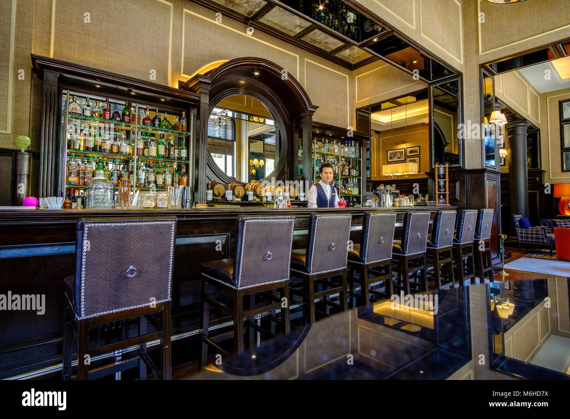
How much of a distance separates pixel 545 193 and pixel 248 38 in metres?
9.23

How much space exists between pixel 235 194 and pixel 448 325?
410 centimetres

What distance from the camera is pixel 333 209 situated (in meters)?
2.77

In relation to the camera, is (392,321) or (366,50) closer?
(392,321)

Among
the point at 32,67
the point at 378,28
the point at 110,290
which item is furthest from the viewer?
the point at 378,28

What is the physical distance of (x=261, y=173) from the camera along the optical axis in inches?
201

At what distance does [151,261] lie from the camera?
147 centimetres

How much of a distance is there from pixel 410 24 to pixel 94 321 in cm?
476

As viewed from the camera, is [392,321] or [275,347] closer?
[275,347]

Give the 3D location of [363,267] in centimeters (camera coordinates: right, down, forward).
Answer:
(62, 46, 245)

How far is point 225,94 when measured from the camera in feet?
15.2

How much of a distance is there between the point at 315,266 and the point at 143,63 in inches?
141

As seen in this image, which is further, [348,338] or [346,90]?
[346,90]

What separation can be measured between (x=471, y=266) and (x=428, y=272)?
1.78ft

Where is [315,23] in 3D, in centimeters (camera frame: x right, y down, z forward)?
(35, -217, 359)

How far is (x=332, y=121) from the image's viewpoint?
6289 millimetres

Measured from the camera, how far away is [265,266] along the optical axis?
1.82m

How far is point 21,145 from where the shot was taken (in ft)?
7.84

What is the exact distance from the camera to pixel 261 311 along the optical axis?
1800 mm

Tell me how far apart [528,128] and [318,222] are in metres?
10.1

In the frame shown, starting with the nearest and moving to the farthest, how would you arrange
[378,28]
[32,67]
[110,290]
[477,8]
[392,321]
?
[392,321] → [110,290] → [32,67] → [378,28] → [477,8]

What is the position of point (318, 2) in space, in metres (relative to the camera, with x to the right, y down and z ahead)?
(0.36, -2.26, 3.36)

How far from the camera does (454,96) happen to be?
5562 millimetres
